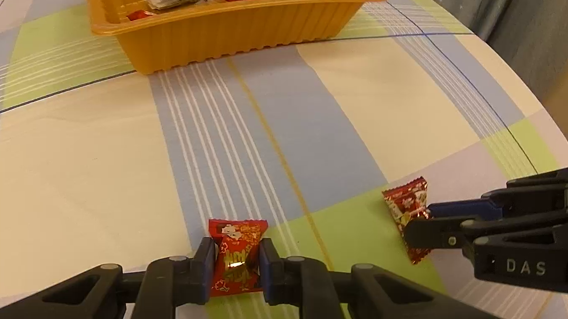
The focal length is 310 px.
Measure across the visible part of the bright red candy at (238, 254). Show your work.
Physical size ≈ 3.9 cm
Opposite edges: (238, 220), (238, 294)
Size in pixels = 294 − 220 = 74 px
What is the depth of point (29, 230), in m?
0.175
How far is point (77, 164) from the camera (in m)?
0.207
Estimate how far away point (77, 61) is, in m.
0.270
